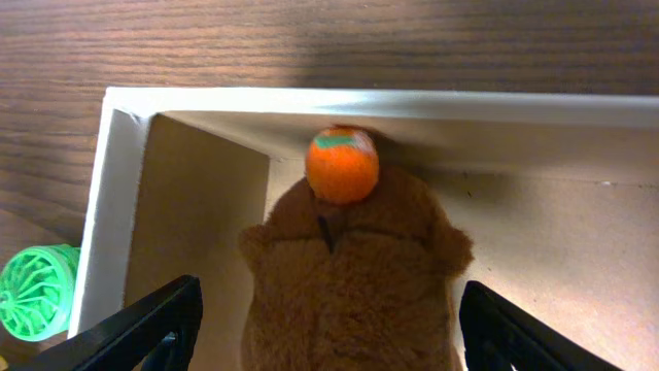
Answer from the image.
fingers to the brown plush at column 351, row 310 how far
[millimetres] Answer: 11 millimetres from the fingertips.
